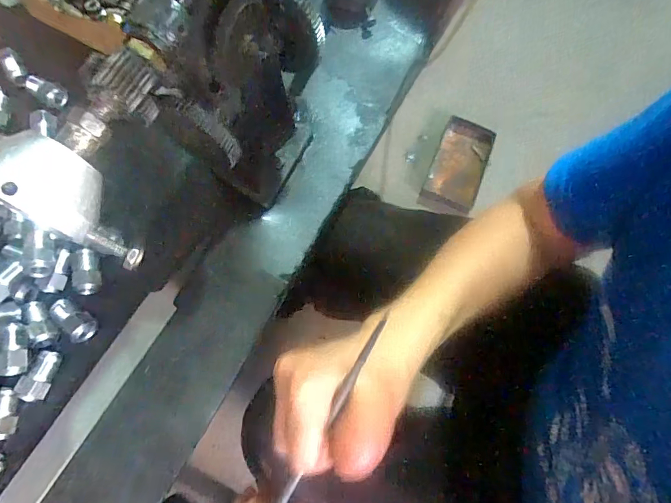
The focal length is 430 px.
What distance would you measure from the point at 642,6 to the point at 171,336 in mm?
1586

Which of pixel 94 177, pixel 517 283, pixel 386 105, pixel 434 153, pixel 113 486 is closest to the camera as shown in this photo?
pixel 94 177

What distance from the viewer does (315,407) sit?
9.08 inches

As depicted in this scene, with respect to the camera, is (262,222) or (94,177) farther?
(262,222)

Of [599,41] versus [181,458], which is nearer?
[181,458]

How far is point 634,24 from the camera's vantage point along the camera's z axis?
127.6 centimetres

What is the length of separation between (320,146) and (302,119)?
0.030m

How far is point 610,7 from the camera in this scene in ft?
3.967

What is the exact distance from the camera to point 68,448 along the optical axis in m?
0.292

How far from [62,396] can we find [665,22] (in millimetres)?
1771

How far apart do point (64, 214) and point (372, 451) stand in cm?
18.9

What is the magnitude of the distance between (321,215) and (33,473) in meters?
0.274

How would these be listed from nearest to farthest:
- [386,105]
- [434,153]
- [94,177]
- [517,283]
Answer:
[94,177] → [517,283] → [386,105] → [434,153]

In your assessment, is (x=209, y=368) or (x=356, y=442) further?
(x=209, y=368)

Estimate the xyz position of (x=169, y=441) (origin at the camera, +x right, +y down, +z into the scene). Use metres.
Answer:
(-0.118, 0.135, 0.301)

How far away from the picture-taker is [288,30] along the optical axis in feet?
0.877

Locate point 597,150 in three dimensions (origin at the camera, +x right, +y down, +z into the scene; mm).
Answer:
(191, -74, 314)

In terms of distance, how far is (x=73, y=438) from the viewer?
293mm

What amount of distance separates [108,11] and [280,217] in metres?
0.255

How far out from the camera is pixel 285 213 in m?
0.353

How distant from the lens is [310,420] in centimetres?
23.0

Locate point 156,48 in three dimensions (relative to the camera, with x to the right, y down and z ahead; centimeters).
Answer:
(-8.3, -9.4, 19.5)

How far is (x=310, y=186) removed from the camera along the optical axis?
36.4cm
